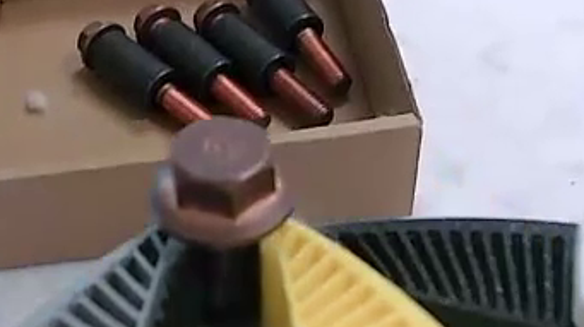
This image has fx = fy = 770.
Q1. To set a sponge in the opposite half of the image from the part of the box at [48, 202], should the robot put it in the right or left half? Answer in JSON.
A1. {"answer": "right"}

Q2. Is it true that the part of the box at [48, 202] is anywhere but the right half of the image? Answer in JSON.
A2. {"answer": "yes"}

